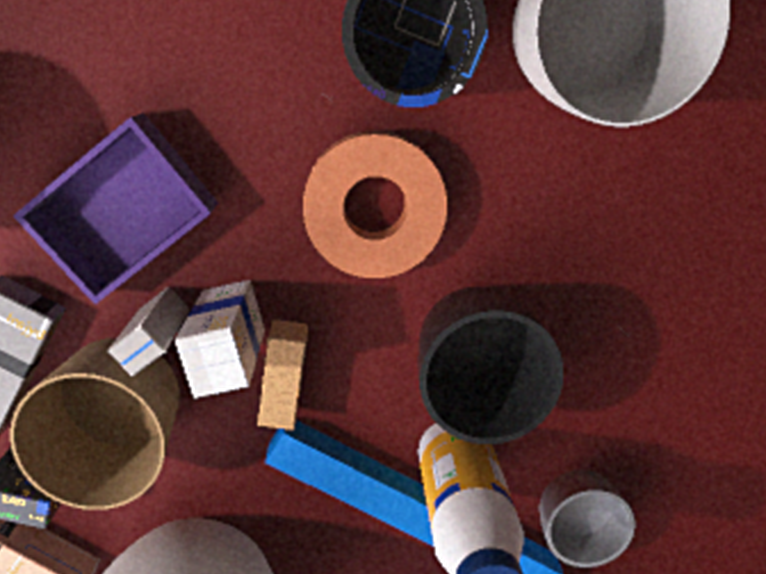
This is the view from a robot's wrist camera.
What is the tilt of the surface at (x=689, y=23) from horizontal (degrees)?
87°

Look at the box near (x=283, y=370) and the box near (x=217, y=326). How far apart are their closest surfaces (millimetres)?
4 mm

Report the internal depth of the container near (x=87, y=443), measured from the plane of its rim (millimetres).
58 mm

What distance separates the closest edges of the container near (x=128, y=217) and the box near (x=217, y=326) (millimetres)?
30 mm

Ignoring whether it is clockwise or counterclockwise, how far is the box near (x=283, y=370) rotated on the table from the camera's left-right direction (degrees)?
81°

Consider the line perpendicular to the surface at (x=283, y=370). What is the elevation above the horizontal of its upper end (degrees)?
90°

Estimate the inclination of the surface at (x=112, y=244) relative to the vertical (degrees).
90°

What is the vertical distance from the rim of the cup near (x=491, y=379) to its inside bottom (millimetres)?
53 mm

